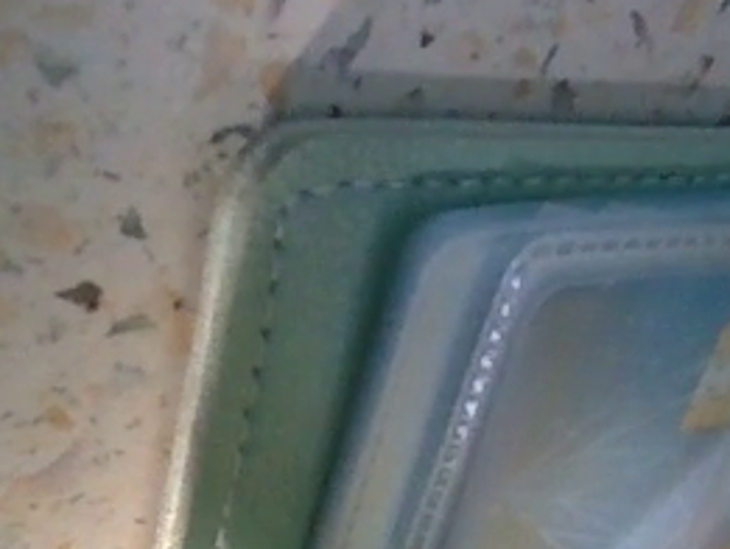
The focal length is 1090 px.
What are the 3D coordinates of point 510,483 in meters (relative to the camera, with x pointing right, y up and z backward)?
(0.011, -0.017, -0.085)

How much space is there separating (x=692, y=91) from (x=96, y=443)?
0.053 meters

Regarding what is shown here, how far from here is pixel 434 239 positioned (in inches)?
2.81

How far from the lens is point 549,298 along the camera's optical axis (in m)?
0.078

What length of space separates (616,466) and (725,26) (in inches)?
1.43

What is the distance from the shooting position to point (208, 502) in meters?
0.076

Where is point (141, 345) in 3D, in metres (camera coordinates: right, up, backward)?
(-0.014, -0.005, -0.068)

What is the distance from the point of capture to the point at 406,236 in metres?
0.072

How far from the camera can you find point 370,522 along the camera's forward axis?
0.263ft

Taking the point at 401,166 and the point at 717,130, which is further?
the point at 717,130

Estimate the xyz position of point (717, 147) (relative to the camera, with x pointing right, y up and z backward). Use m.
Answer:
(0.029, 0.010, -0.090)

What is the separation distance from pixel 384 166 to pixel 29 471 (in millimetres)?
30

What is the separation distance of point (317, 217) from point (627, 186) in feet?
0.089

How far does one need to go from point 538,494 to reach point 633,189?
0.084ft

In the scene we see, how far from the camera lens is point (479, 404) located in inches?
3.12

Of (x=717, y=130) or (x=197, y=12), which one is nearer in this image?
(x=197, y=12)

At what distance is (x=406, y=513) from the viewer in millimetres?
81

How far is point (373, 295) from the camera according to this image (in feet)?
0.240

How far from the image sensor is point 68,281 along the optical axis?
2.47 inches

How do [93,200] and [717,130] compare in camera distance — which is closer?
[93,200]
